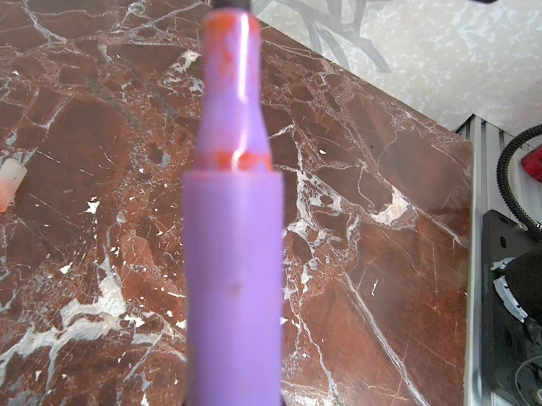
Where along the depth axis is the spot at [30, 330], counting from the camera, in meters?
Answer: about 0.17 meters
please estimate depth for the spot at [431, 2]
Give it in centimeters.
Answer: about 48 centimeters
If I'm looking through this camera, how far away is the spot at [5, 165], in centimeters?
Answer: about 21 centimeters
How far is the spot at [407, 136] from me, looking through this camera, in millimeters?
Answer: about 440 millimeters
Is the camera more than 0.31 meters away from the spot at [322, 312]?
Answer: nope
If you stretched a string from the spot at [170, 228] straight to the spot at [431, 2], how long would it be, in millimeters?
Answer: about 484 millimeters
